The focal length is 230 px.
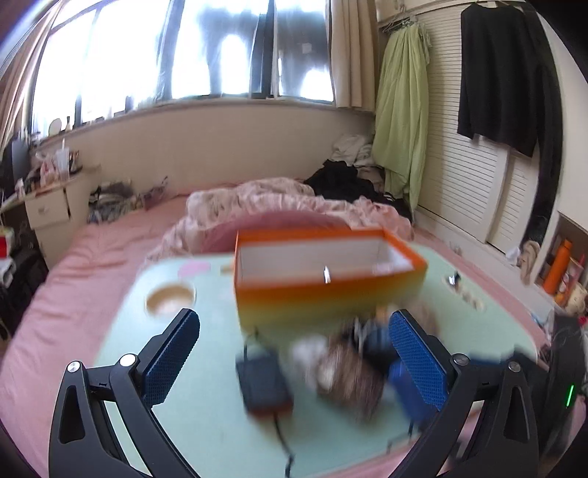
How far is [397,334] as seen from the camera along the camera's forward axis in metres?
0.10

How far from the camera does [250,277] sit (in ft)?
1.15

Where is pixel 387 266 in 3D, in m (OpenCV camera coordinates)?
(0.160, 0.031, 0.357)

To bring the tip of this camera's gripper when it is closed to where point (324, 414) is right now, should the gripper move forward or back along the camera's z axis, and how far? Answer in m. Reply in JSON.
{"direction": "forward", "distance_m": 0.025}

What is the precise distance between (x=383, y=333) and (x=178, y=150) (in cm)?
138.1

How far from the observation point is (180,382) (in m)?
0.18

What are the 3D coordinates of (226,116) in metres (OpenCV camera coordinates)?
(-0.385, -0.773, 1.136)

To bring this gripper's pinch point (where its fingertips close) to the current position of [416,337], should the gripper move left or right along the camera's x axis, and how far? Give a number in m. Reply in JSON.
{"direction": "right", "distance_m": 0.053}

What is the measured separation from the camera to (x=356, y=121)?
1339mm

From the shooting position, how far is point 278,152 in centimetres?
131.8

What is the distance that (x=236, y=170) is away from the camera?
4.265 feet

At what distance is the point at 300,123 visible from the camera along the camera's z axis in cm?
126.9

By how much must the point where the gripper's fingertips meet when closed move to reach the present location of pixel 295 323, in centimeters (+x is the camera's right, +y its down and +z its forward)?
(0.5, 5.5, 13.2)

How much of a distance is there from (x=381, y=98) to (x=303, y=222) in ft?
3.67

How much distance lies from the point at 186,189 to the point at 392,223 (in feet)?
3.80

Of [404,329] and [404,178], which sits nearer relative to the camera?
[404,329]

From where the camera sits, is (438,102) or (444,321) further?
(438,102)

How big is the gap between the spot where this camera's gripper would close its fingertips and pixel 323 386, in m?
0.07

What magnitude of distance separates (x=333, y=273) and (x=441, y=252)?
0.83 m

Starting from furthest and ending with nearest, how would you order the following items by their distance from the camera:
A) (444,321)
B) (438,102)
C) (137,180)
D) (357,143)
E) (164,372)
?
(357,143) → (137,180) → (438,102) → (444,321) → (164,372)

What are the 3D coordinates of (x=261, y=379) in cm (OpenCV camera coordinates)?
(-2.5, 10.5, 15.9)

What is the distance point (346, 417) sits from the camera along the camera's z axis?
5.94 inches

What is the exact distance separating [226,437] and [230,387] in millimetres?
56

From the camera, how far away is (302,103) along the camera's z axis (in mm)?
1205

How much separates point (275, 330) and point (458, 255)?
3.395 ft

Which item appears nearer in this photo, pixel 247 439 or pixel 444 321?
pixel 247 439

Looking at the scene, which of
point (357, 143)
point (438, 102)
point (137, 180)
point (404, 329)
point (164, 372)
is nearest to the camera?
point (164, 372)
